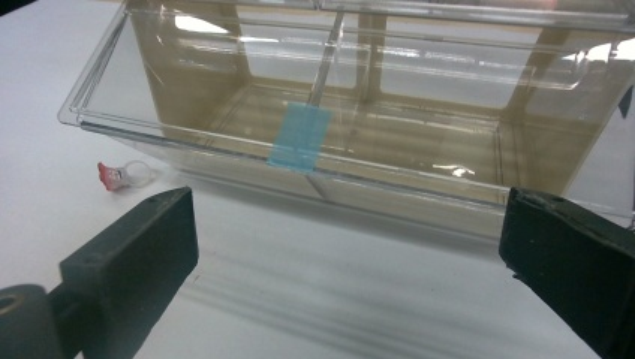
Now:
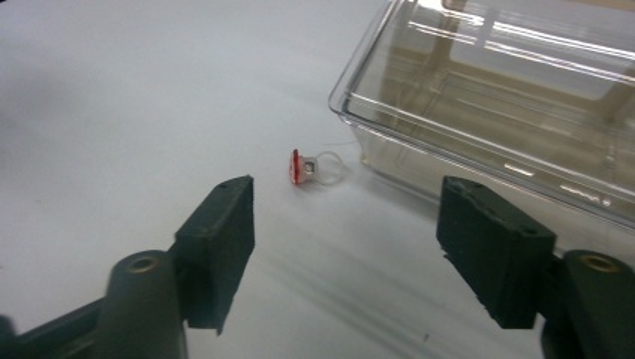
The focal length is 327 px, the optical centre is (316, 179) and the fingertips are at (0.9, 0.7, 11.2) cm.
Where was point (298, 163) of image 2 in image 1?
[104, 173]
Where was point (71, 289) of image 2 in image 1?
out of view
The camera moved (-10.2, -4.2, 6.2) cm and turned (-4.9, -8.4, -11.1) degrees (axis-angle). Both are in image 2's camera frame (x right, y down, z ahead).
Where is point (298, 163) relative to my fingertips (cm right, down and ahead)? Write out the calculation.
In image 1: (104, 173)
Lens distortion: small
Corrected for the turn = (104, 173) rotated by (4.9, 8.4, 11.1) degrees = (172, 113)
Shift in x = 172 − 298 = -126 px
Pixels from centre = 172 − 316 = -144 px
Depth = (focal length × move right − pixels from centre × move ahead) ÷ shift = (327 × (-10.2) − (-144) × 6.2) ÷ (-126) = (-3335.4 − (-892.8)) ÷ (-126) = -2442.6 ÷ (-126) = 19.4 cm
Right of the camera = (x − centre x) × depth ÷ focal length = (298 − 316) × 19.4 ÷ 327 = -1.1 cm
Down from the camera = (y − centre y) × depth ÷ focal length = (163 − 179) × 19.4 ÷ 327 = -0.9 cm
Offset = (right, down, depth) − fingertips = (-1.1, -0.9, 19.4) − (0.9, 0.7, 11.2) = (-2.0, -1.6, 8.2) cm
Is that point where the fingertips would close? no
